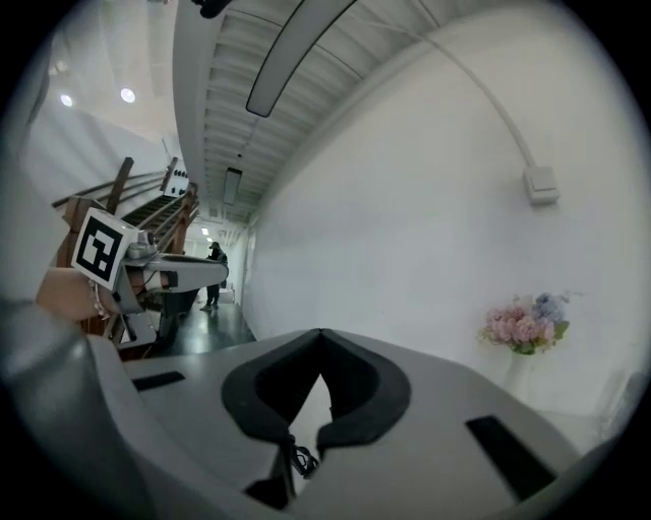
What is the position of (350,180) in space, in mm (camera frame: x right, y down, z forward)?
(146, -428, 800)

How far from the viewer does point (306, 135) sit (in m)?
1.481

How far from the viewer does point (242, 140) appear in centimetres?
151.3

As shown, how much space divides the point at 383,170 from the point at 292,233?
0.951 m

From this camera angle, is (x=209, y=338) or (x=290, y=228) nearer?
(x=290, y=228)

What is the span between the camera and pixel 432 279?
1.379 ft

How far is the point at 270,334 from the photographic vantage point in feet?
5.236

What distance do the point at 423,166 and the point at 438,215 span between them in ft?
0.692

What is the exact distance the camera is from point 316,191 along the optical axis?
1100 millimetres

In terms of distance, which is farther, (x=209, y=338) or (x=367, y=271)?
(x=209, y=338)

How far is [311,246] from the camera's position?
1.054m

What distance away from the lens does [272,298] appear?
5.357 feet

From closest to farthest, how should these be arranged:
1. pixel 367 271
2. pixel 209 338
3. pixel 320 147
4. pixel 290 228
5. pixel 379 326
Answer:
1. pixel 379 326
2. pixel 367 271
3. pixel 320 147
4. pixel 290 228
5. pixel 209 338

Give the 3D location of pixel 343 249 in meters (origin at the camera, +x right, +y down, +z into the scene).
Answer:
(0.097, -0.038, 0.783)

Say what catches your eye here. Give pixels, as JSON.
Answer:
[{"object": "cord", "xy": [296, 459]}]

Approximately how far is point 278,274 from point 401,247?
4.246ft

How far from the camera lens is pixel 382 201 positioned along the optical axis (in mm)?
613

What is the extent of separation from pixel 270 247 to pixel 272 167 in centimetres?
125.5
